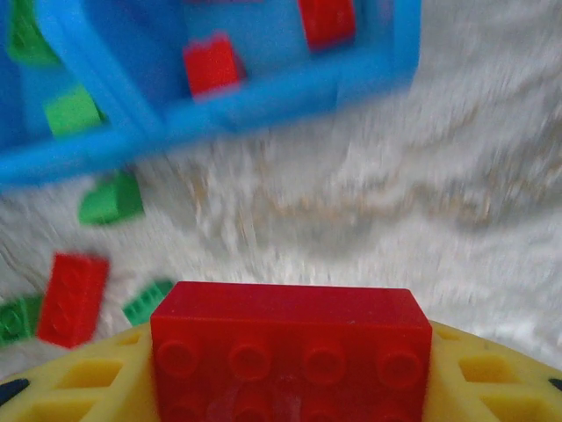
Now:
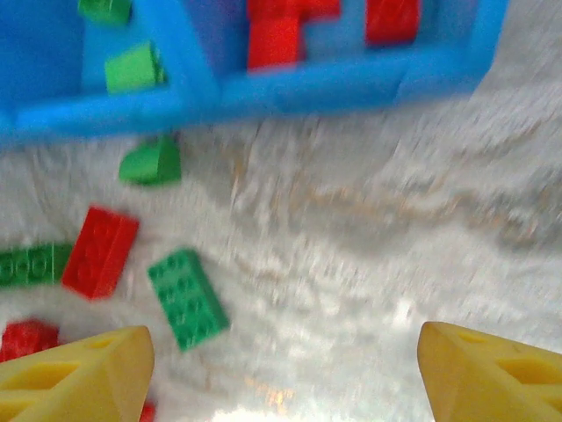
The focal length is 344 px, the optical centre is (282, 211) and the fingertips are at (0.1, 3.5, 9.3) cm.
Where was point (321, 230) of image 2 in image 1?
[289, 241]
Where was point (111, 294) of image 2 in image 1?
[91, 338]
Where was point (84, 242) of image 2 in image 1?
[55, 291]
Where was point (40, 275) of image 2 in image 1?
[15, 333]
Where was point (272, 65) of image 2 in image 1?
[214, 88]
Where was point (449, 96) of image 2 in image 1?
[389, 91]
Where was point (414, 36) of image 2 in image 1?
[353, 33]
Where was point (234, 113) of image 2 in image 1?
[184, 139]
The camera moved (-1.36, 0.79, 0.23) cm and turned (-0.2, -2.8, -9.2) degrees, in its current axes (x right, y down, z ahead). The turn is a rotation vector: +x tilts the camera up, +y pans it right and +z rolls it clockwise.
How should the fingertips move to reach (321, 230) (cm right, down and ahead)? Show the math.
In image 1: (289, 241)
Lens distortion: small
Corrected for the turn = (289, 241) rotated by (0.2, 2.8, 9.2) degrees = (301, 242)
Shift in x = 301 − 321 = -20 px
Pixels from centre = 301 − 282 = 19 px
Depth = (focal length × move right − pixels from centre × move ahead) ÷ shift = (344 × (-1.36) − 19 × 0.23) ÷ (-20) = (-467.84 − 4.37) ÷ (-20) = -472.21 ÷ (-20) = 23.6 cm
Right of the camera = (x − centre x) × depth ÷ focal length = (321 − 282) × 23.6 ÷ 344 = 2.7 cm
Down from the camera = (y − centre y) × depth ÷ focal length = (230 − 211) × 23.6 ÷ 344 = 1.3 cm
From the fingertips = (right, down, depth) − fingertips = (2.7, 1.3, 23.6) − (0.1, 3.5, 9.3) = (2.6, -2.2, 14.3) cm
Between the fingers? no
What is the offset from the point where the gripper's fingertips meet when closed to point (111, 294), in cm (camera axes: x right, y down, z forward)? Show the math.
In image 1: (91, 338)
Lens distortion: small, but the shift is too small to rely on once the turn is undone
Depth by eye ≈ 25.7 cm
Right of the camera = (x − centre x) × depth ÷ focal length = (111 − 282) × 25.7 ÷ 344 = -12.8 cm
Down from the camera = (y − centre y) × depth ÷ focal length = (294 − 211) × 25.7 ÷ 344 = 6.2 cm
From the fingertips = (right, down, depth) − fingertips = (-12.8, 6.2, 25.7) − (0.1, 3.5, 9.3) = (-12.9, 2.7, 16.4) cm
Between the fingers? no
